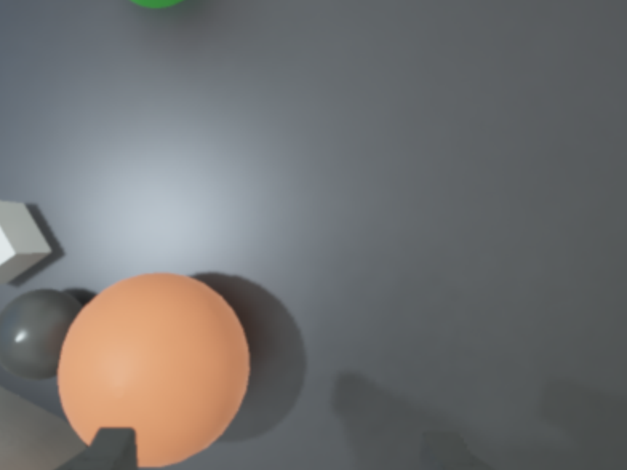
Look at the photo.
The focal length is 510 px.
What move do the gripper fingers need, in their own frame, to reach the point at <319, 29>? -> 1.8 cm to the right / 11.7 cm up / 14.4 cm forward.
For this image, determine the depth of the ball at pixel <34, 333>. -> Approximately 20.9 cm.
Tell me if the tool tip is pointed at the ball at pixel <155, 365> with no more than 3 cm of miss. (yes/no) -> No.
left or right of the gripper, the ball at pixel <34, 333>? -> Left.
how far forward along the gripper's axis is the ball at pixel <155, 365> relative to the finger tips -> Approximately 4.5 cm.
